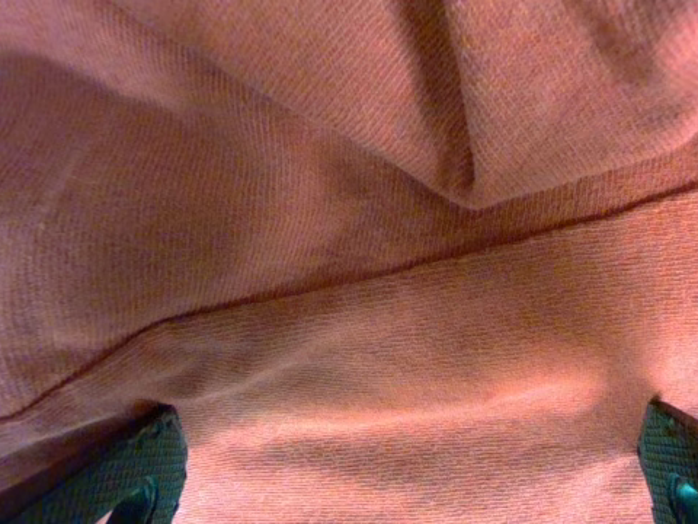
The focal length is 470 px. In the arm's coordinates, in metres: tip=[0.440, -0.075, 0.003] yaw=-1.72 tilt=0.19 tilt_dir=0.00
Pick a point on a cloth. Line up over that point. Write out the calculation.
Cloth: pixel (429, 291)
Where the gripper would land: (412, 422)
Gap right in the picture ≈ 0.003 m
Gap up in the picture ≈ 0.030 m
Picture right, in the arm's axes = (cos(yaw), sin(yaw)) = (cos(-1.72), sin(-1.72)) = (-0.149, -0.989)
Picture up, in the arm's axes = (-sin(yaw), cos(yaw)) = (0.989, -0.149)
Move = gap right × picture right + gap up × picture up = 0.003 × (-0.149, -0.989) + 0.030 × (0.989, -0.149) = (0.029, -0.007) m
Goal = tip + move = (0.440, -0.075) + (0.029, -0.007) = (0.469, -0.082) m
Distance to move = √(0.029² + (-0.007)²) = 0.030 m
Lined up already (within 0.02 m)? 0.030 ≥ 0.02, so no
